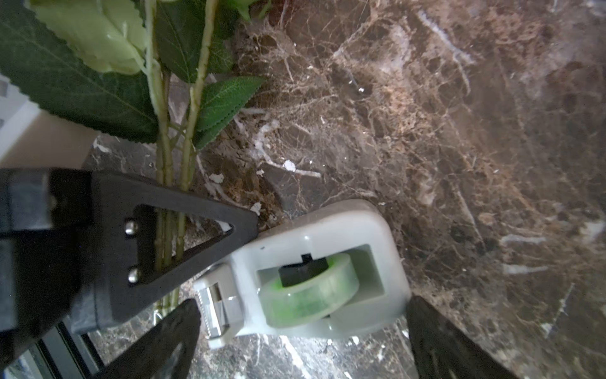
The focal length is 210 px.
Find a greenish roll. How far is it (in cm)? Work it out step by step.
Position in the image: (297, 304)
Opposite edges: (264, 312), (355, 274)
Apparent span = sqrt((355 - 264)^2 + (312 - 274)^2) = 99 px
Real span ≈ 4.9 cm
Distance from the camera = focal length * real span / apparent span = 210 * 4.9 / 99 = 10.4 cm
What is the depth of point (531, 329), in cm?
12.6
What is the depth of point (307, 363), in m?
0.151
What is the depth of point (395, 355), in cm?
14.0
